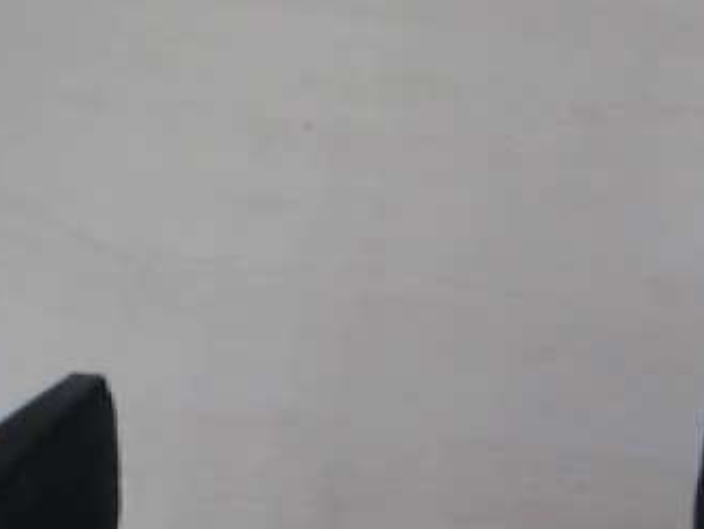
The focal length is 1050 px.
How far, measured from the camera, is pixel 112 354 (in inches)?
11.86

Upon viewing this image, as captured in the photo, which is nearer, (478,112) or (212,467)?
(212,467)

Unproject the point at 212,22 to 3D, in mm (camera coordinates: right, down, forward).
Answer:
(-45, -78, 339)

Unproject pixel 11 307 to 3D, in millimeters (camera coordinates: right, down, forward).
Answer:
(-95, 12, 301)

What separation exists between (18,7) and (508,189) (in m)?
0.17

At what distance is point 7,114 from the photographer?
31.9cm

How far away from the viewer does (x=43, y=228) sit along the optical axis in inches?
12.19

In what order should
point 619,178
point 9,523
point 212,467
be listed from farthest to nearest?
point 619,178 > point 212,467 > point 9,523

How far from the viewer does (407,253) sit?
324mm

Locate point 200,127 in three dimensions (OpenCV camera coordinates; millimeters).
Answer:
(-47, -43, 327)

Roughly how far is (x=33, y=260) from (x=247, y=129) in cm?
7.5

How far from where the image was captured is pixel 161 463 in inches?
11.57

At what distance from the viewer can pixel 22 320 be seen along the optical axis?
300 mm

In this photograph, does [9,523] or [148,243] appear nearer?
[9,523]

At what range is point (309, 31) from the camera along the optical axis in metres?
0.34

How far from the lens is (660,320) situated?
12.97 inches

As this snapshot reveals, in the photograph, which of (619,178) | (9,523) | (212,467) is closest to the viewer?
(9,523)

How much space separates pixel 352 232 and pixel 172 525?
0.323 ft

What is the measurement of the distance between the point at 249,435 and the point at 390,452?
40 mm

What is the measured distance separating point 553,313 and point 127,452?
0.13 m

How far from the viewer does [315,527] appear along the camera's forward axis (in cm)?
29.5

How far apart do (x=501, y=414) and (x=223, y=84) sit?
133 mm
